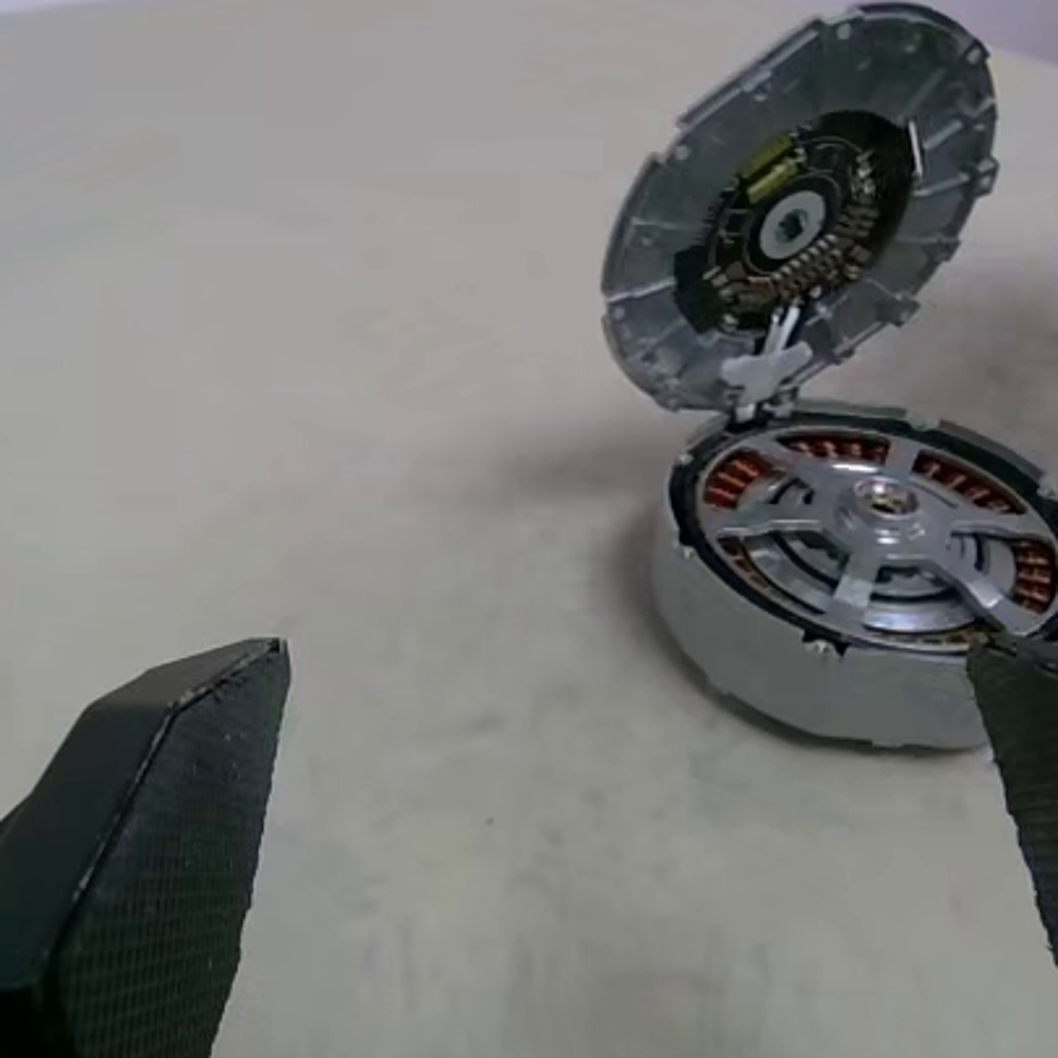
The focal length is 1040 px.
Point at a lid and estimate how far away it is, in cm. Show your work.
Pixel: (795, 215)
Edge pixels: (612, 349), (988, 75)
Span in pixels = sqrt((988 - 612)^2 + (349 - 75)^2) = 465 px
Actual span: about 7.4 cm
Depth = focal length * actual span / span in pixels = 1040 * 7.4 / 465 = 16.6 cm
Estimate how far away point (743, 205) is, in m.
0.169
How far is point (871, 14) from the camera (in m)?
0.148
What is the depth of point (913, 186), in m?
0.178
